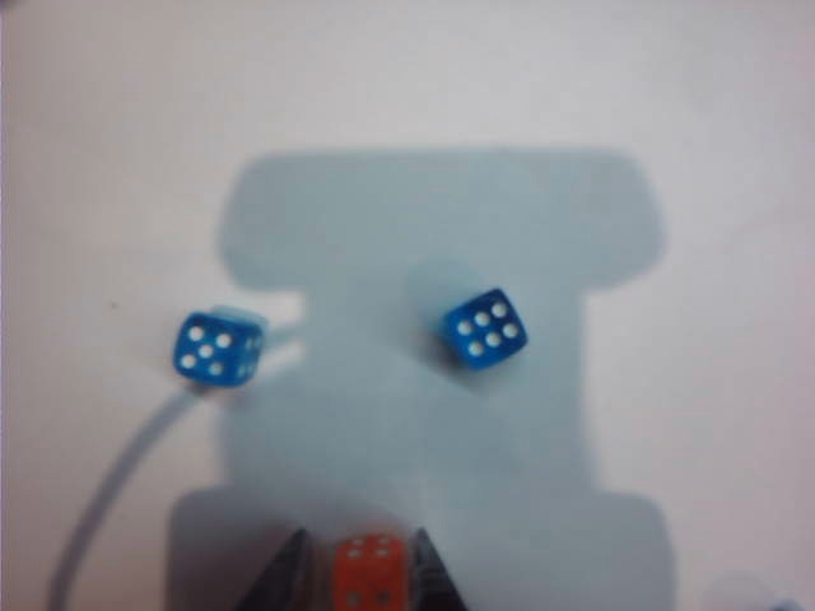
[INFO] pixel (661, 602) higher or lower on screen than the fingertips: lower
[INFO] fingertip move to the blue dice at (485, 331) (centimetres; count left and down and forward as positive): (-2.1, -2.6, 2.1)
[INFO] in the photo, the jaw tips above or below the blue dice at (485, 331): below
